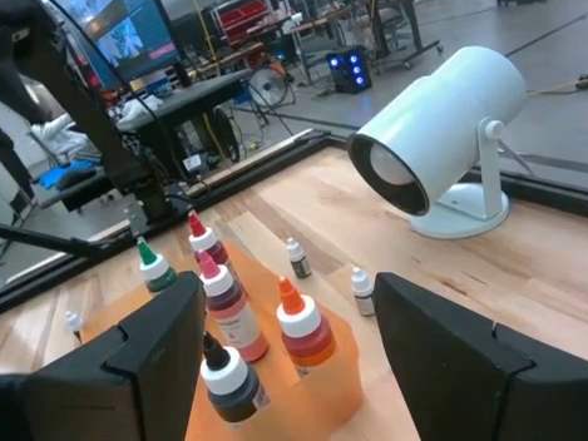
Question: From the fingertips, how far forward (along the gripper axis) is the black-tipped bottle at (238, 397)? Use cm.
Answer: Around 10.2 cm forward.

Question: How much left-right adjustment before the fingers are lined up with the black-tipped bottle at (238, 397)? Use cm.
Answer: Looks like 1.9 cm left.

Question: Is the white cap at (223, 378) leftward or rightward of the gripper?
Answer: left

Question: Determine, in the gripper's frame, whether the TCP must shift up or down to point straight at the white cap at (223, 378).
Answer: Shift down.

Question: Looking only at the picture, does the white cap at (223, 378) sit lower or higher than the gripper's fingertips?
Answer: In the picture, the white cap at (223, 378) appears lower than the gripper's fingertips.

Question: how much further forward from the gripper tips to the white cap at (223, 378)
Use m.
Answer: Looks like 0.103 m.

